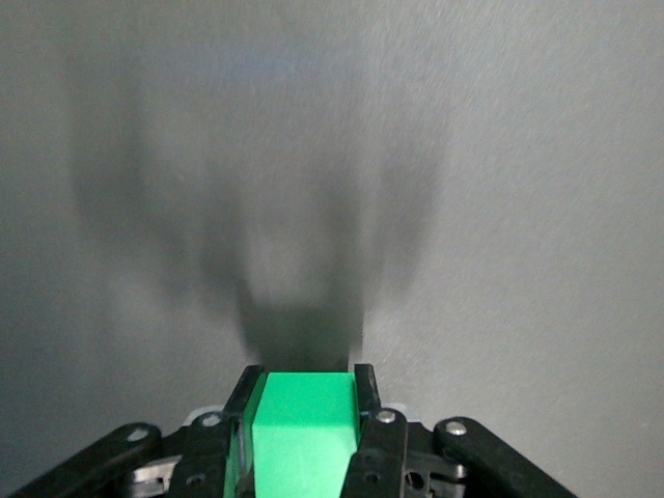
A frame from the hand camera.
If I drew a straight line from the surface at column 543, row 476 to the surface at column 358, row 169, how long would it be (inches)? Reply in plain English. Around 4.5 inches.
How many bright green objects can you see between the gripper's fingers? There is one bright green object between the fingers.
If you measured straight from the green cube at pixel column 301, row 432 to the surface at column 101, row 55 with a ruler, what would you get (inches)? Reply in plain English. Best guess: 6.0 inches.
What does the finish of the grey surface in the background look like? Fine-grained with a soft sheen
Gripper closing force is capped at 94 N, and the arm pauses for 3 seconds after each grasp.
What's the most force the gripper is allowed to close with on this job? The closing force is capped at 94 N.
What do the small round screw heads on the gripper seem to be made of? Shiny metal
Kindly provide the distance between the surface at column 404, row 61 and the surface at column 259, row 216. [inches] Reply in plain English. The distance is about 3.2 inches.
